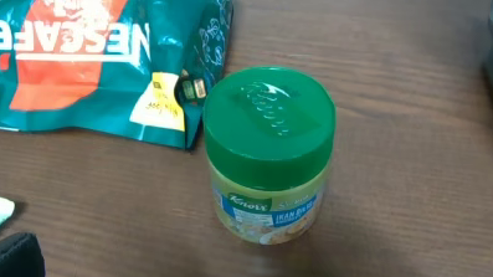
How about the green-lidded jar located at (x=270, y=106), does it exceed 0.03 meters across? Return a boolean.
true
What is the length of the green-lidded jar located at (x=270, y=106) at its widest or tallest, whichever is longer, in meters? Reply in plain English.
Tip to tip, the green-lidded jar located at (x=270, y=106) measures about 0.099 meters.
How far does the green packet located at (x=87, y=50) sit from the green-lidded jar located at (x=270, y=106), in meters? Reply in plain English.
From the green-lidded jar located at (x=270, y=106) to the green packet located at (x=87, y=50) it is 0.159 meters.
